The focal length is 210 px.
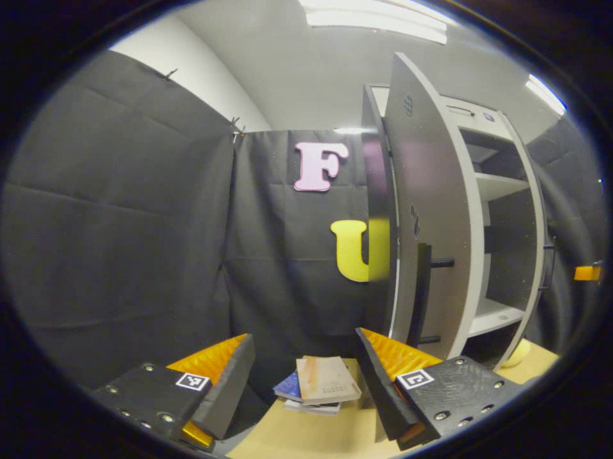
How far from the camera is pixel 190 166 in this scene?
2.491 feet

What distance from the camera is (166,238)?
63.0cm

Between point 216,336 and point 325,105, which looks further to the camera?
point 325,105

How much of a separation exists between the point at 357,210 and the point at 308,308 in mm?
617

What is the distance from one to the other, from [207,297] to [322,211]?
71.7 centimetres

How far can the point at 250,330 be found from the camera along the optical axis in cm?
87.4

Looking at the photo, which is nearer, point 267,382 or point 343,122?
point 267,382

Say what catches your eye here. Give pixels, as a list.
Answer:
- dark vertical handle (421, 293)
- tall grey cabinet (501, 185)

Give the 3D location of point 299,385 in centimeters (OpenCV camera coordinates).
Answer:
(-1.6, 59.7, 49.7)

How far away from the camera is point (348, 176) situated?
3.489ft

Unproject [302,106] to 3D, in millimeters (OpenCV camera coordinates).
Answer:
(-21, -1619, 1959)

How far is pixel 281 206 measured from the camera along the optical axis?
1.00 m

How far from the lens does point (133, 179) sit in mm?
496

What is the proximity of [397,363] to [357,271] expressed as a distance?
0.90 m

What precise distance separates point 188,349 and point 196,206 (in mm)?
698

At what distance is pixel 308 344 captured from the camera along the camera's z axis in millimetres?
892

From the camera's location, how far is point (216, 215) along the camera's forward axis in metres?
0.90

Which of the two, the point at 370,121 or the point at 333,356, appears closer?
the point at 370,121
